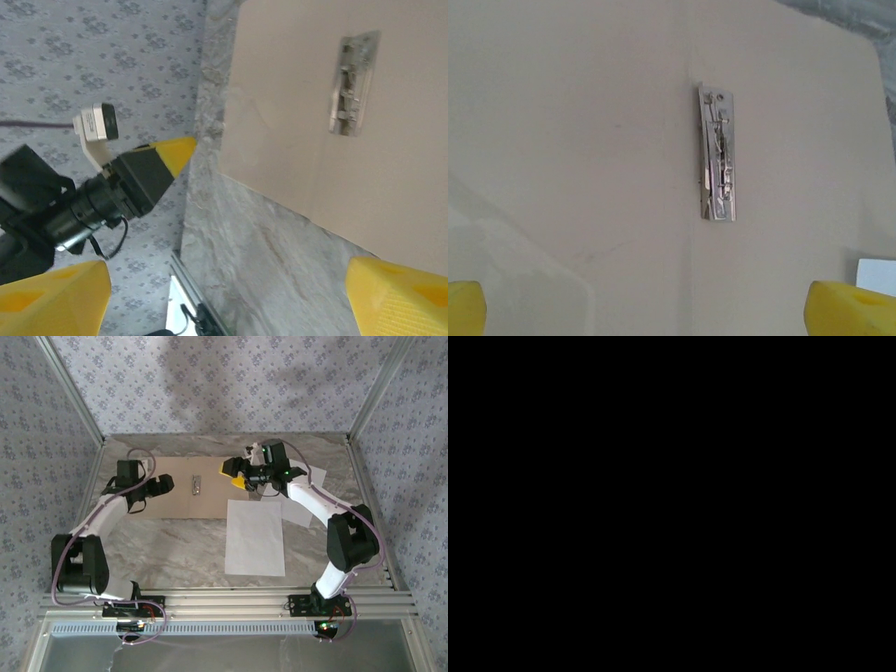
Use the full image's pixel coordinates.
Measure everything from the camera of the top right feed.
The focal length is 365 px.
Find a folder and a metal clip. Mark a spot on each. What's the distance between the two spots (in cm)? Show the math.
Folder: pixel (524, 128), depth ≈ 21.6 cm
Metal clip: pixel (718, 165), depth ≈ 26.4 cm
Difference in the image plane ≈ 12.8 cm
Depth difference = 26.4 - 21.6 = 4.8 cm
Distance = √(difference in the image plane² + depth difference²) = √(12.8² + 4.8²) = 13.7 cm
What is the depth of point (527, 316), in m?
0.195
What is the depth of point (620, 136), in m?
0.240
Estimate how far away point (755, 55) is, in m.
0.309
